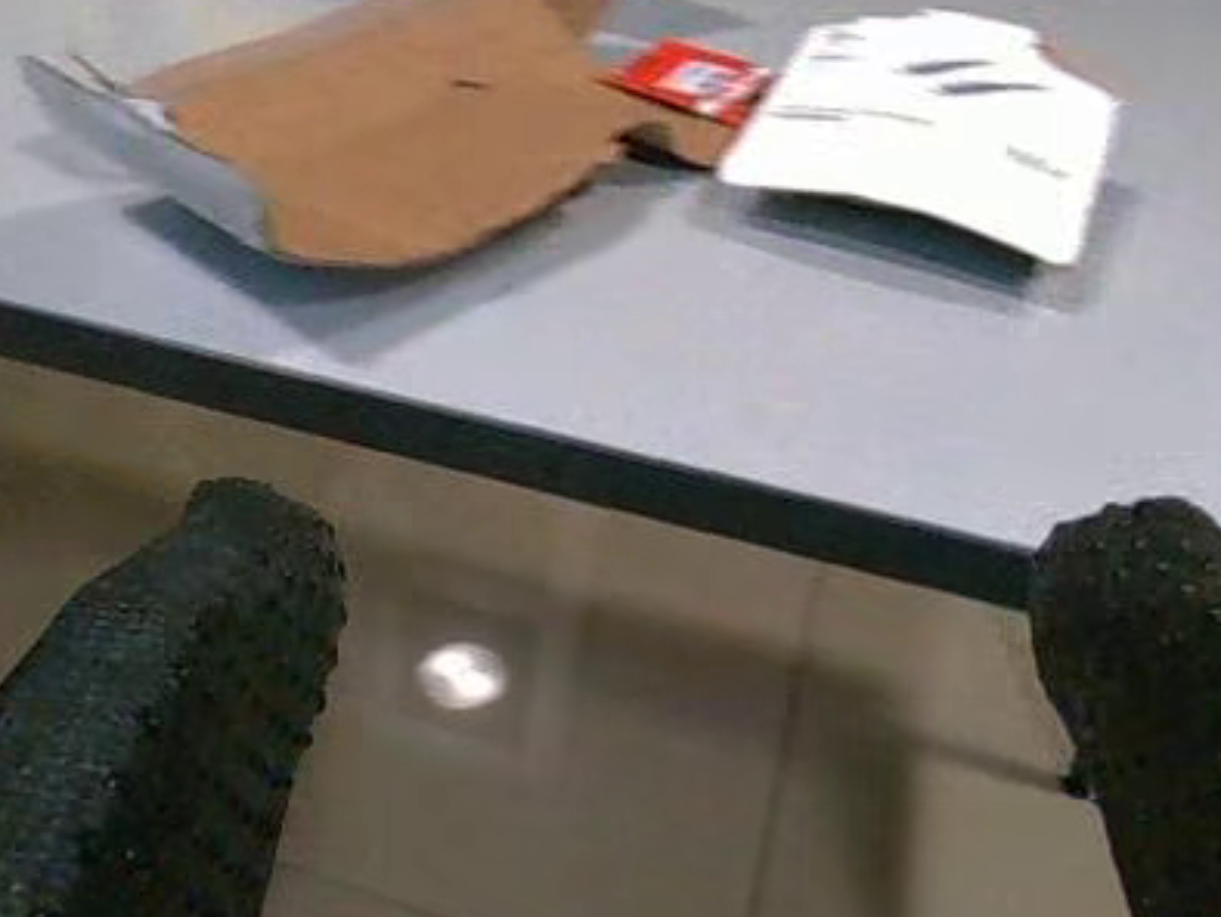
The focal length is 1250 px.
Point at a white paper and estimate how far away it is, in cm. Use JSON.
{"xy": [937, 113], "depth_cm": 38.0}
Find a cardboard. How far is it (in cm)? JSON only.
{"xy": [379, 134], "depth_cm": 38.3}
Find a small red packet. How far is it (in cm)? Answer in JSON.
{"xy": [711, 82], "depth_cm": 45.0}
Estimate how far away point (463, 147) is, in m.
0.37
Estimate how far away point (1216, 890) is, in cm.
7.6
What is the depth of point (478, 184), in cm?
34.1
